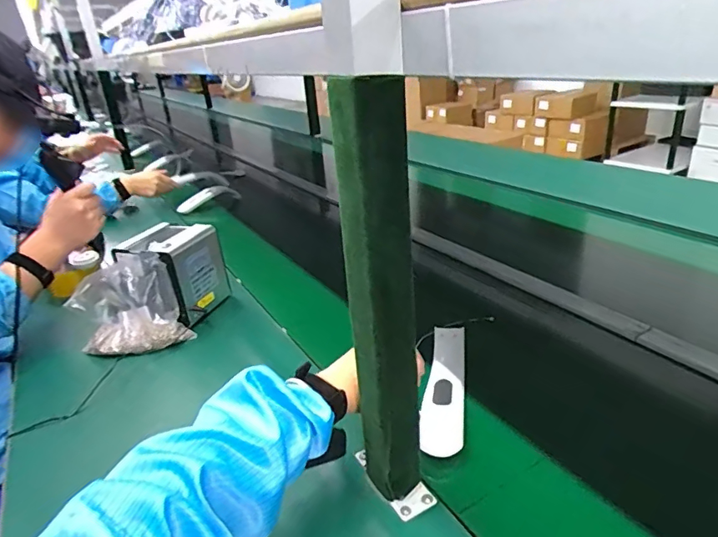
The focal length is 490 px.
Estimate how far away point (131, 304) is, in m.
0.73
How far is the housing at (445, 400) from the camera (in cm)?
61.1
